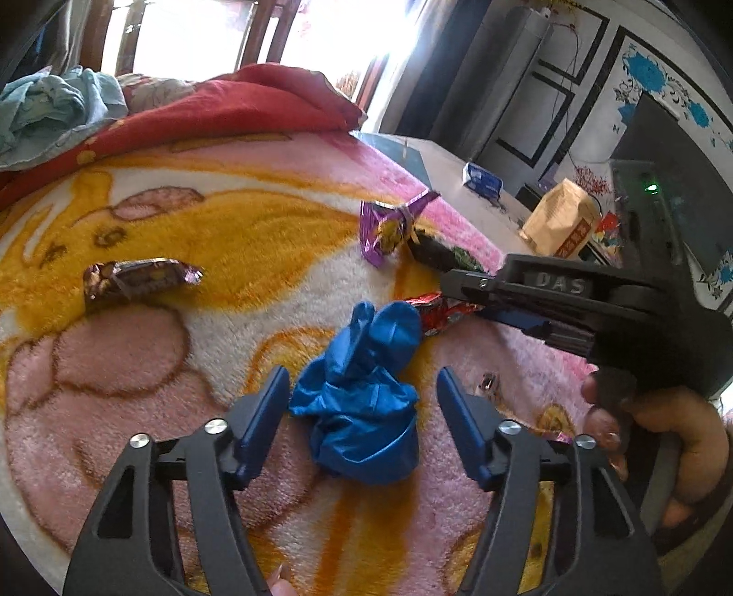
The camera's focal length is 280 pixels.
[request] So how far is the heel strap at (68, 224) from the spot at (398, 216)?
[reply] The camera can't see the heel strap from here.
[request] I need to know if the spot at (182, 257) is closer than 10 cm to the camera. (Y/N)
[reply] N
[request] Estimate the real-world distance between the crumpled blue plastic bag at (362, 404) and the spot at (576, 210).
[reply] roughly 79.2 cm
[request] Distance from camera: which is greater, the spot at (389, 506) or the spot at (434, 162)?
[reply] The farther one is the spot at (434, 162).
